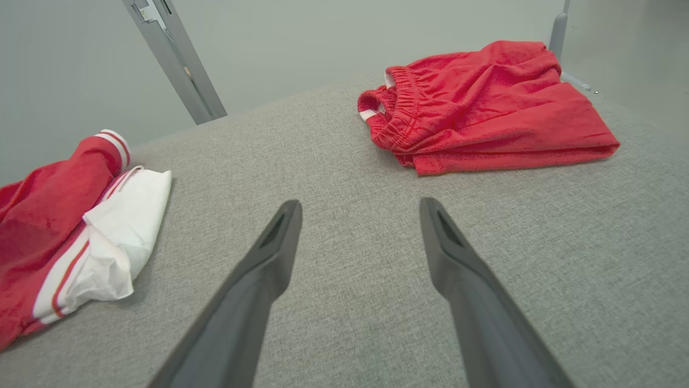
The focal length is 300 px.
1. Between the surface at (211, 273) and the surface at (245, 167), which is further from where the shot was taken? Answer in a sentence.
Comparing how far the surface at (245, 167) and the surface at (211, 273) are from the camera, the farther is the surface at (245, 167).
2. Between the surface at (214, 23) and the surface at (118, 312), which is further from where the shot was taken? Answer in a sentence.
Comparing how far the surface at (118, 312) and the surface at (214, 23) are from the camera, the farther is the surface at (214, 23).
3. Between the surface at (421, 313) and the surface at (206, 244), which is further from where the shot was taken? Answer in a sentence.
Comparing how far the surface at (206, 244) and the surface at (421, 313) are from the camera, the farther is the surface at (206, 244).
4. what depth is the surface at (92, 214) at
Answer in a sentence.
The surface at (92, 214) appears at a camera distance of 0.245 metres.
